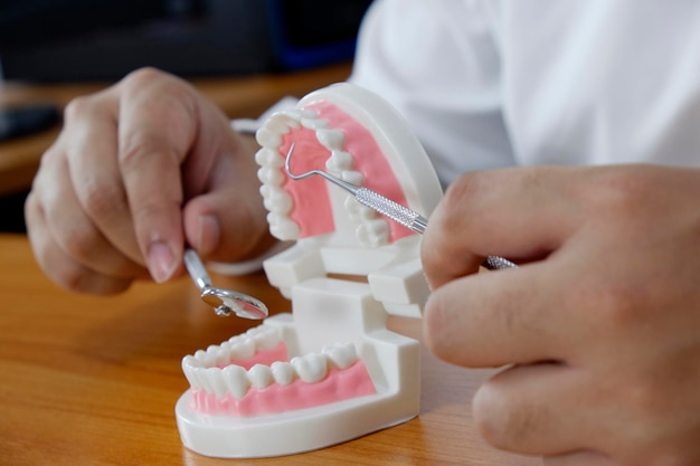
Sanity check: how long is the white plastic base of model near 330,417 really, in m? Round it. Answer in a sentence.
A ruler laid along the white plastic base of model near 330,417 would read about 0.08 m.
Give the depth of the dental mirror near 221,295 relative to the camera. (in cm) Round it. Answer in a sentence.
In camera coordinates, the dental mirror near 221,295 has a depth of 52 cm.
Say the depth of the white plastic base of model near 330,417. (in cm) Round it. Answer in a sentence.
The estimated depth of the white plastic base of model near 330,417 from the camera is 45 cm.
